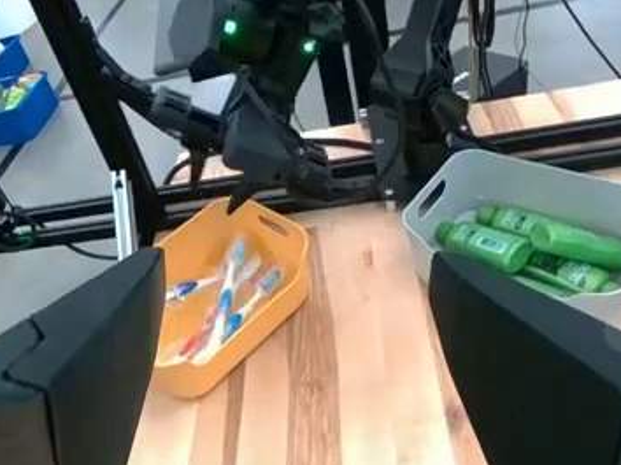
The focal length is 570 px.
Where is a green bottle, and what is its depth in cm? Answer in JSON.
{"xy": [502, 250], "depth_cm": 53.2}
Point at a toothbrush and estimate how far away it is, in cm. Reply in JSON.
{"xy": [272, 278], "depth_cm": 61.8}
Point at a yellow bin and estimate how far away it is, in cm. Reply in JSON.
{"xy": [195, 246], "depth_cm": 63.7}
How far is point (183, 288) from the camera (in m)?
0.62
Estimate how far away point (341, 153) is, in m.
0.79
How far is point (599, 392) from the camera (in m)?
0.06
